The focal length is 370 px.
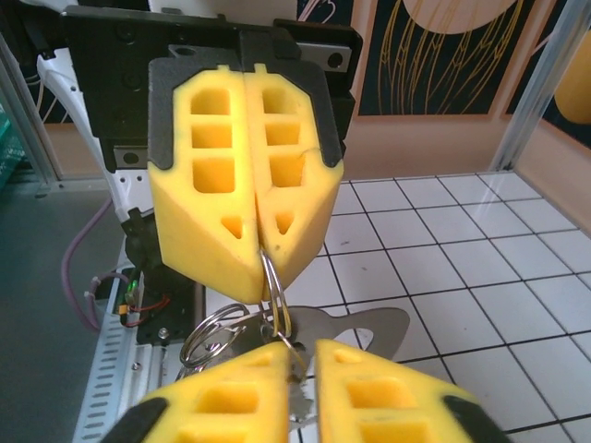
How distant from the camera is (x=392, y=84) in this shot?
731mm

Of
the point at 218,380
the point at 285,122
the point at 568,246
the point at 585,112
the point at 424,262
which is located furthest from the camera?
the point at 585,112

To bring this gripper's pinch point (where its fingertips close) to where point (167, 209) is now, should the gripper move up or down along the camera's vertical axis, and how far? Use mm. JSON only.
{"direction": "up", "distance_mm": 38}

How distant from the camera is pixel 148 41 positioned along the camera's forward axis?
0.373ft

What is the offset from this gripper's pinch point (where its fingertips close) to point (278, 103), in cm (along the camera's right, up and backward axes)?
(-0.7, 7.1, -1.6)

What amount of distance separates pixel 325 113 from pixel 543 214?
0.785m

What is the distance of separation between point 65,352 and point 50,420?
8.2 cm

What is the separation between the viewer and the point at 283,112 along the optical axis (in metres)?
0.111

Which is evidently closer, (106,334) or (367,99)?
(106,334)

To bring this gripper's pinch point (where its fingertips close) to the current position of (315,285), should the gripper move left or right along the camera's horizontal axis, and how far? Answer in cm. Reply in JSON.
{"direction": "right", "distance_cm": 2.8}

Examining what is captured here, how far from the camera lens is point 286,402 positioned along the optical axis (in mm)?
64

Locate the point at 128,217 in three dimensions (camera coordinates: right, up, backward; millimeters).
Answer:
(-193, 9, -422)

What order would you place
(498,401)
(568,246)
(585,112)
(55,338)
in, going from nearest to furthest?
1. (498,401)
2. (55,338)
3. (568,246)
4. (585,112)

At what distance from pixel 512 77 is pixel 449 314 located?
556mm

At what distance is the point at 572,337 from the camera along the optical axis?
1.662ft

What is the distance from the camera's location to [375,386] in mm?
71

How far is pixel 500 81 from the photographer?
767 millimetres

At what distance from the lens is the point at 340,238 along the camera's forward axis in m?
0.636

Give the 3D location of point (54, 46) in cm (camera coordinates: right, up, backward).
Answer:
(-25.7, 19.1, -38.6)

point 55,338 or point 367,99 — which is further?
point 367,99

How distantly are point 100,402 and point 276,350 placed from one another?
0.426 metres

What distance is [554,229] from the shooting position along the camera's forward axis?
27.08 inches

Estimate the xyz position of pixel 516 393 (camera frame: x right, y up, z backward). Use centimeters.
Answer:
(27.1, -20.6, -44.2)

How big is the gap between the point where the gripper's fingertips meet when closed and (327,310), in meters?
0.438

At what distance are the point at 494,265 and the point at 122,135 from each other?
625mm

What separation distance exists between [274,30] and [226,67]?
27 millimetres
